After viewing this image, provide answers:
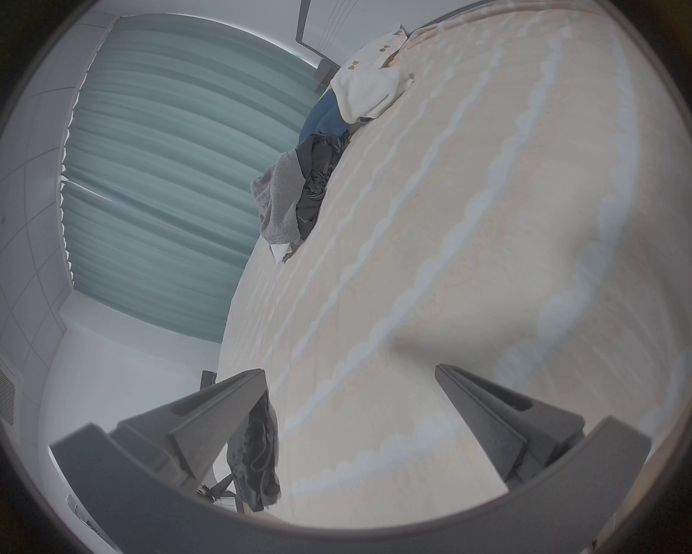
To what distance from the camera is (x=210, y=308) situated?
76.89 inches

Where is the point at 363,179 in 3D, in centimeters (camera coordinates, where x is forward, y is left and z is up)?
(24.3, -2.5, 13.7)

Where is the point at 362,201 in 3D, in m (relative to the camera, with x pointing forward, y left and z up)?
(0.223, -0.021, 0.094)

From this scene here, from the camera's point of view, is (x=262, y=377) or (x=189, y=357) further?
(x=189, y=357)

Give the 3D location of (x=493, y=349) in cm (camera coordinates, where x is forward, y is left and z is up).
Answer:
(7.4, -7.3, -3.5)

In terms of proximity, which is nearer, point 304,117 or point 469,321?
point 469,321

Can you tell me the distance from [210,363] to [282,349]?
8.915 feet

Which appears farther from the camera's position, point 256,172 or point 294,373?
point 256,172

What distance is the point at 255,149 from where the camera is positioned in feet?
3.848

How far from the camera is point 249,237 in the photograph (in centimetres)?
160.1

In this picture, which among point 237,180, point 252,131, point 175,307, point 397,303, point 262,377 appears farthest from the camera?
point 175,307

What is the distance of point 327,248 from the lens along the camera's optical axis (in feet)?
0.846

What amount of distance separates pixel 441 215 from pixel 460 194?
0.069 feet

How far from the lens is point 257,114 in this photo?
1.015 meters

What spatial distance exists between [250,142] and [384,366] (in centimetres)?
165.2

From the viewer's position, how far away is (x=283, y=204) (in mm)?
326

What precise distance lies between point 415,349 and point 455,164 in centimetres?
14.4

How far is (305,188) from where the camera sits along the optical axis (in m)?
0.365

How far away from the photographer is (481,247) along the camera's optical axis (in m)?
0.095

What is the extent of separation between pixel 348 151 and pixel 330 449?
1.532ft

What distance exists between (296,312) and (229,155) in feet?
5.056

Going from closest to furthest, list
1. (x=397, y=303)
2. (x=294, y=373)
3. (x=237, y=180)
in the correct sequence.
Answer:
(x=397, y=303), (x=294, y=373), (x=237, y=180)

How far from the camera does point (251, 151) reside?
1172 millimetres
